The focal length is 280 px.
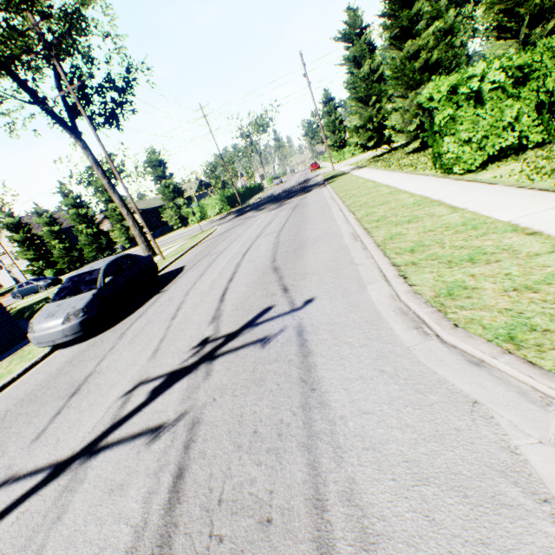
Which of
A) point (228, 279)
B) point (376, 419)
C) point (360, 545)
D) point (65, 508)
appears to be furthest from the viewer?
point (228, 279)

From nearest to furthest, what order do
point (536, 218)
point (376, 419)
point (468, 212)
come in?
point (376, 419)
point (536, 218)
point (468, 212)

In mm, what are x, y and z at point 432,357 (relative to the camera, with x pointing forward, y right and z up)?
(2701, 1507, -781)

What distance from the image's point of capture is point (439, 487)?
1.76 metres

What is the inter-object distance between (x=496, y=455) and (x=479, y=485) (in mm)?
242

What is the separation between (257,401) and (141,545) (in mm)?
1419

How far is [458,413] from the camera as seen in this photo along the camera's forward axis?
2.13m

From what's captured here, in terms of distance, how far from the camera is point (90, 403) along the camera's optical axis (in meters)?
4.36

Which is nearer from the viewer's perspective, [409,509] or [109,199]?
[409,509]

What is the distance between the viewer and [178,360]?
15.1 feet

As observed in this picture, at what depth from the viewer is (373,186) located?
12.4 meters

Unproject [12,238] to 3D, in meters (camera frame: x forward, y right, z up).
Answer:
(40.69, -38.84, 5.66)

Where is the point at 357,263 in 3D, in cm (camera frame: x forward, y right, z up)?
(557, 161, 29)

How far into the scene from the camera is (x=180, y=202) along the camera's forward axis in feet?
119

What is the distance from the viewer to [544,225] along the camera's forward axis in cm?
404

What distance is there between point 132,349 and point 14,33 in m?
23.8

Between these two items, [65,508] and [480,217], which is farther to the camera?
[480,217]

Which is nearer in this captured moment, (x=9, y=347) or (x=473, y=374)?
(x=473, y=374)

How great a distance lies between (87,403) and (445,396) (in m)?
4.99

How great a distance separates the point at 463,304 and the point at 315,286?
8.44 ft

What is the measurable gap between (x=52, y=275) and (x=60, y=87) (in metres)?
34.2

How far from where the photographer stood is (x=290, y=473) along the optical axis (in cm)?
218

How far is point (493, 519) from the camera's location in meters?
1.54
